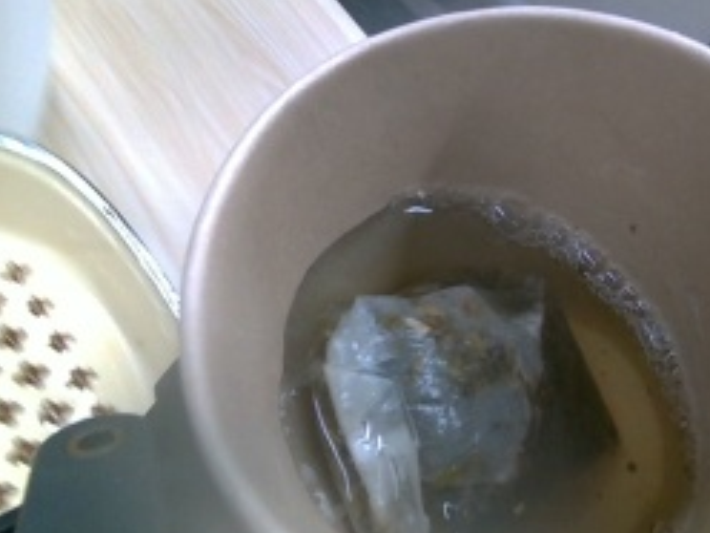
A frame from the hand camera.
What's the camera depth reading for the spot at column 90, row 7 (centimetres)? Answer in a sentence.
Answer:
The camera's distance to the spot at column 90, row 7 comes out to 42.0 cm.
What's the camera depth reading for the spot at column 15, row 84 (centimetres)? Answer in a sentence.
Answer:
The camera's distance to the spot at column 15, row 84 comes out to 30.1 cm.
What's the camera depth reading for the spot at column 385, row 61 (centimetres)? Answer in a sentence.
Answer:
The camera's distance to the spot at column 385, row 61 comes out to 9.2 cm.
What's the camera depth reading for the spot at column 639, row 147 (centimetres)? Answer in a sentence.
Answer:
The camera's distance to the spot at column 639, row 147 comes out to 9.7 cm.
